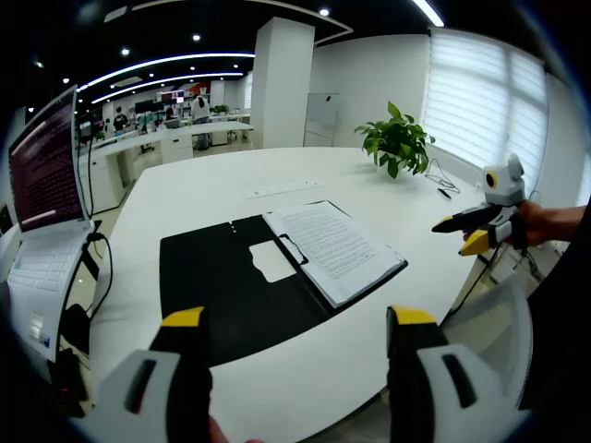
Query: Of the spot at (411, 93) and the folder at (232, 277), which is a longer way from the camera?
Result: I'd go with the spot at (411, 93).
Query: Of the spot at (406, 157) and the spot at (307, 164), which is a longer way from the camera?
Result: I'd go with the spot at (307, 164).
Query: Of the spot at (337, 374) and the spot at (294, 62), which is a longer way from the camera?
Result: I'd go with the spot at (294, 62).
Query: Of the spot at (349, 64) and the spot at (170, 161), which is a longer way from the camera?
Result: I'd go with the spot at (349, 64).
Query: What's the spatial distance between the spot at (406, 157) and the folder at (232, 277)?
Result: It's about 0.82 meters.
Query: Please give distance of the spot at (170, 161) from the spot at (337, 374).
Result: Estimated: 2.46 meters.
